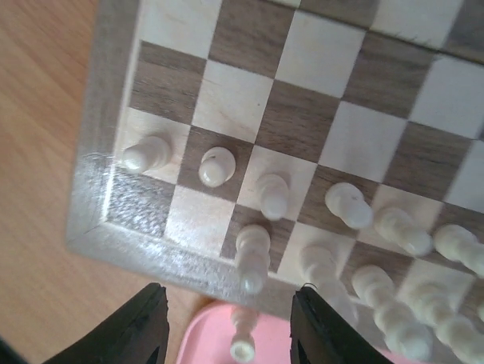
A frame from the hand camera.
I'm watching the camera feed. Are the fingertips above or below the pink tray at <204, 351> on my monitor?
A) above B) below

A)

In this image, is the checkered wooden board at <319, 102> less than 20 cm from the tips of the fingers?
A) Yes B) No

A)

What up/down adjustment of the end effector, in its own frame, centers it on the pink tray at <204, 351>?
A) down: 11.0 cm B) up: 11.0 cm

A)

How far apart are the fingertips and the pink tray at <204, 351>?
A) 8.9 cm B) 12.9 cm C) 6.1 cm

B)

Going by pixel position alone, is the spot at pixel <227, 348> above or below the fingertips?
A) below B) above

A)

